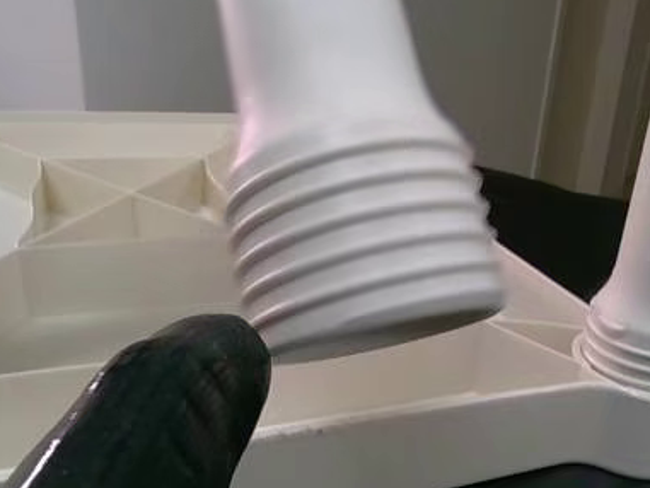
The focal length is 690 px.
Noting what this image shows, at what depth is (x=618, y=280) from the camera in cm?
21.0

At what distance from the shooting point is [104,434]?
0.07 meters

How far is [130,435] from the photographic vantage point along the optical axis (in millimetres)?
66

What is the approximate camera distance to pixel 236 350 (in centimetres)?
8.9

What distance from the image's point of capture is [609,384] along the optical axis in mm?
206

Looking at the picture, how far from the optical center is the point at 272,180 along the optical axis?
0.384ft
